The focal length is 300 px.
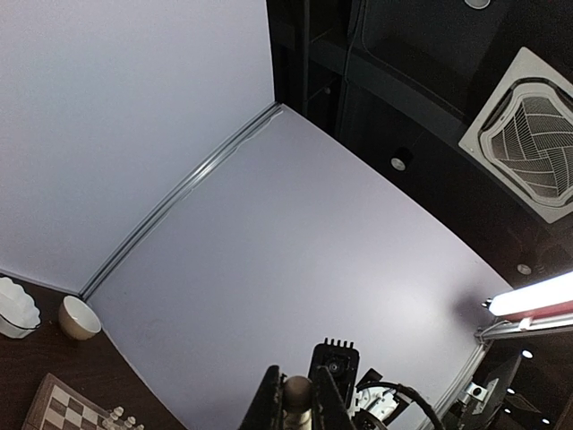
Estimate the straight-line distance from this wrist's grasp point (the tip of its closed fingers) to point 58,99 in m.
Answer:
0.628

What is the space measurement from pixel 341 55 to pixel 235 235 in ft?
6.971

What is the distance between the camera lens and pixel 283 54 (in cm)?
284.7

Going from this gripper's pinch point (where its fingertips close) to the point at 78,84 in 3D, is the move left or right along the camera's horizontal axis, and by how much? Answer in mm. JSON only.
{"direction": "left", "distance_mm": 422}

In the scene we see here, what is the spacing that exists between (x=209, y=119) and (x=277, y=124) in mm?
274

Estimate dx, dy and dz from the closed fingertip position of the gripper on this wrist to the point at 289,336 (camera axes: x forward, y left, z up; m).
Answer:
(0.684, 0.016, -0.250)

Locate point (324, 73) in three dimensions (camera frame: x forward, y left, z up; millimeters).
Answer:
(2905, -310, 1585)

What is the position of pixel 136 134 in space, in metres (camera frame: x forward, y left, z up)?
(0.652, 0.392, 0.221)

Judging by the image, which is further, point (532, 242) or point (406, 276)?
point (532, 242)

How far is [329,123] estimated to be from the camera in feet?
11.165

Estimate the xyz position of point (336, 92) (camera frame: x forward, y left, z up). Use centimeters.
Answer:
(306.4, -44.8, 143.6)

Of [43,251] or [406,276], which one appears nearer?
[43,251]

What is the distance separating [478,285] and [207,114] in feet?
3.201

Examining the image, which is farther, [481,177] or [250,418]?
[481,177]

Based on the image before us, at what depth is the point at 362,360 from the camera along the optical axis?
2.441 feet

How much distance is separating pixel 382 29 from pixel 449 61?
0.643 m

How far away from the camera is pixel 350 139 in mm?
3303

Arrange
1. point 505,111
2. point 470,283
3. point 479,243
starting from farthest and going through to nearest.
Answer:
point 479,243 → point 505,111 → point 470,283

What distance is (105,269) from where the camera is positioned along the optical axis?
825 mm

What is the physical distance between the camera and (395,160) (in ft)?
8.008

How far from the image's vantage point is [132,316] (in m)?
0.797

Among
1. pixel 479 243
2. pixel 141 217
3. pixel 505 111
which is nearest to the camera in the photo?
pixel 141 217

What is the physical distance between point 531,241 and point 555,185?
0.987 m

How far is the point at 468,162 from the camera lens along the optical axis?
229.9 cm

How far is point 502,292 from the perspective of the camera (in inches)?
31.09

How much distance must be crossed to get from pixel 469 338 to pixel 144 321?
3.176ft

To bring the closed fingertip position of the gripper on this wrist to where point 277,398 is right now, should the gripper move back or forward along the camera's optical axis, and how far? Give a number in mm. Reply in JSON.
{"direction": "back", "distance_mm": 20}
